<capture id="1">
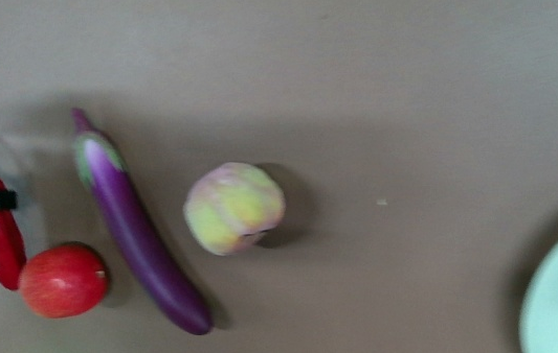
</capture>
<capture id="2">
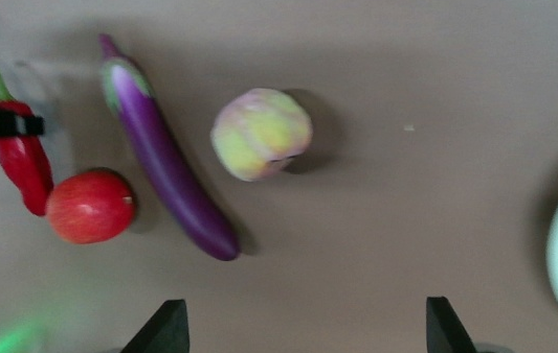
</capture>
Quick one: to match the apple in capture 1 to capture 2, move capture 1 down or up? up
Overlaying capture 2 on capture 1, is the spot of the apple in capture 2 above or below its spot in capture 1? above
